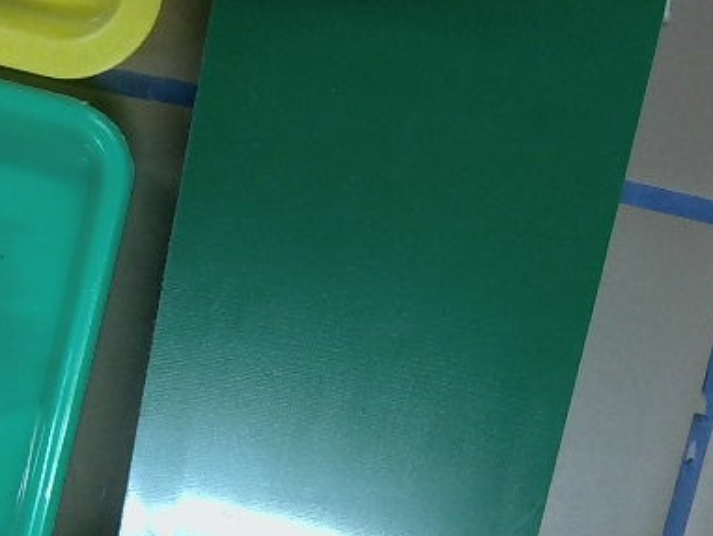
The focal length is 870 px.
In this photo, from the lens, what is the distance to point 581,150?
0.301m

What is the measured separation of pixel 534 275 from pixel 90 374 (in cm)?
19.3

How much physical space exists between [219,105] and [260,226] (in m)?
0.043

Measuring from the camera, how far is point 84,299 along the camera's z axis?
13.54 inches

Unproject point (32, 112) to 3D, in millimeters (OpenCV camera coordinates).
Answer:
(-124, -59, 332)

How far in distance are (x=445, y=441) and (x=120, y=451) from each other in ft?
0.491

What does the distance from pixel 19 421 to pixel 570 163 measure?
0.250 metres

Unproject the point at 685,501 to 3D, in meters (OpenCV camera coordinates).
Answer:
(0.149, 0.106, 0.394)

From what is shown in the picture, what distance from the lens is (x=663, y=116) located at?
37.1 cm

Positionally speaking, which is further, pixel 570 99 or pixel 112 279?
pixel 112 279

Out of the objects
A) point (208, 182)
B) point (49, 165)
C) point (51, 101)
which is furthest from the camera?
point (49, 165)

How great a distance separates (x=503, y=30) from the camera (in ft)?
0.973

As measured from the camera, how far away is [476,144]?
0.987ft

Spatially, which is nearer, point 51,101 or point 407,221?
point 407,221

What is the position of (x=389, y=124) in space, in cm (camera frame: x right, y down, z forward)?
(1.1, -4.9, 29.9)

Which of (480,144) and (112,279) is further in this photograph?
(112,279)

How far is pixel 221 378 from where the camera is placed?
12.07 inches

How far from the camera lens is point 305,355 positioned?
0.307 metres

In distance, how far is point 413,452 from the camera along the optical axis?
0.313 meters

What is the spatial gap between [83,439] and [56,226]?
9.3 centimetres

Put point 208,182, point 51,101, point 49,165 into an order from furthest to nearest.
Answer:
point 49,165, point 51,101, point 208,182

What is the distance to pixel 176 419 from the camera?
1.008 ft
